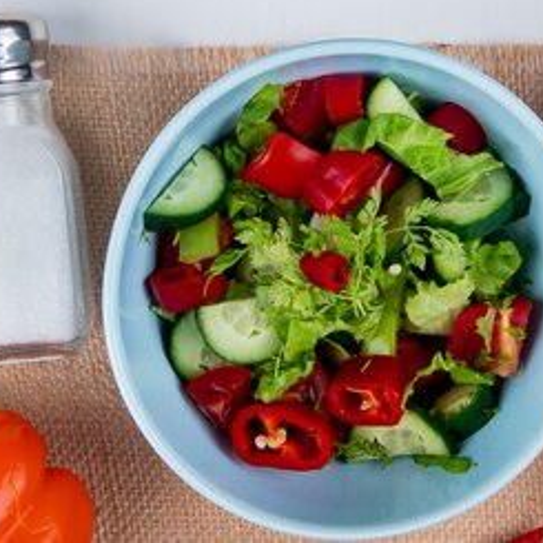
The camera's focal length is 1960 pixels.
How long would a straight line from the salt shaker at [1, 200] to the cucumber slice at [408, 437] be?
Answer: around 141 mm
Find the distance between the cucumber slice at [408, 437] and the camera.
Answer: around 574 mm
